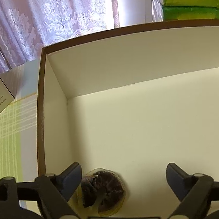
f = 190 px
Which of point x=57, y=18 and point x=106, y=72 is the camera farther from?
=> Point x=57, y=18.
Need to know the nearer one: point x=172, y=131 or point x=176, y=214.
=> Point x=176, y=214.
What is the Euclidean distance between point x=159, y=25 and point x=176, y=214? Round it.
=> 0.25m.
